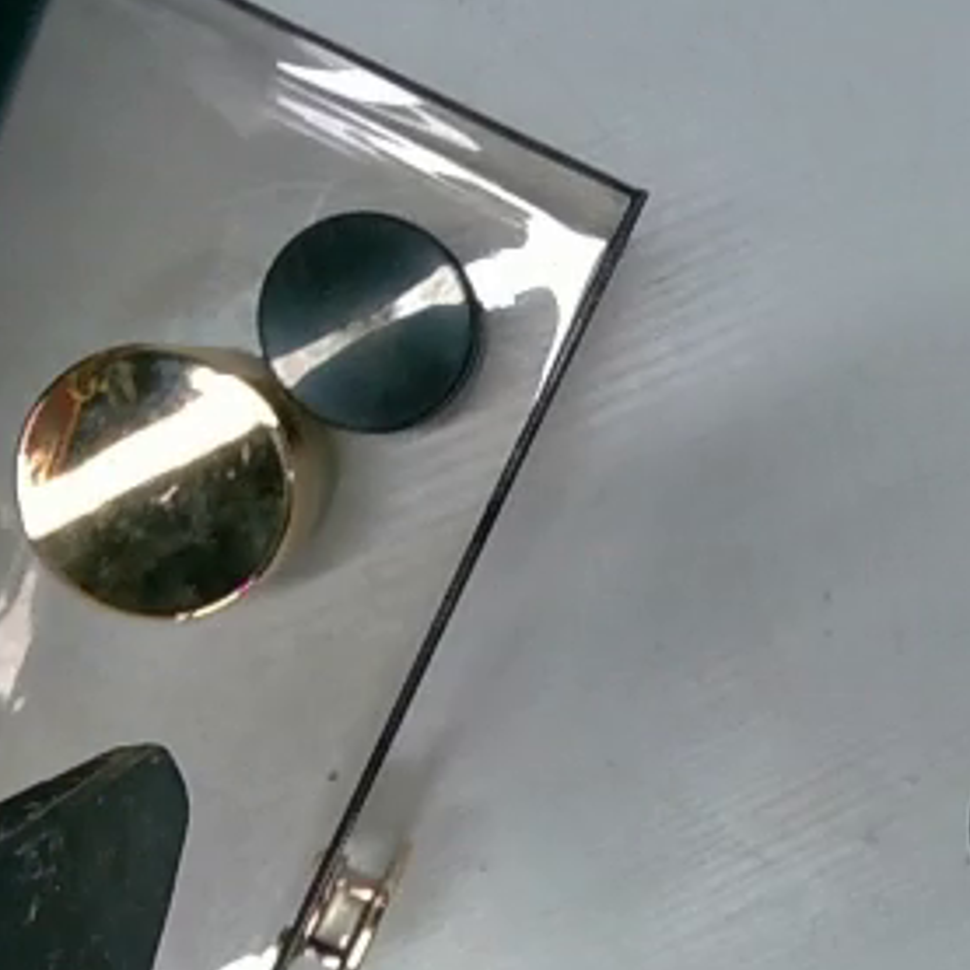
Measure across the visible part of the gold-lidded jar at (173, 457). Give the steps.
Real size ≈ 5.3 cm
Opposite edges: (173, 348), (173, 618)
Size in the image = 618 − 348 = 270 px
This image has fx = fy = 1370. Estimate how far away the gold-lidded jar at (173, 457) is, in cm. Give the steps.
Distance from the camera = focal length × real size / size in the image = 1370 × 5.3 / 270 = 26.9 cm
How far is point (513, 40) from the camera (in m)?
0.306
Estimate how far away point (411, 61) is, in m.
0.307
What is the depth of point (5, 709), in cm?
32.6
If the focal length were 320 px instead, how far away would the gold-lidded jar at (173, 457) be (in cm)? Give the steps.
Distance from the camera = focal length × real size / size in the image = 320 × 5.3 / 270 = 6.3 cm
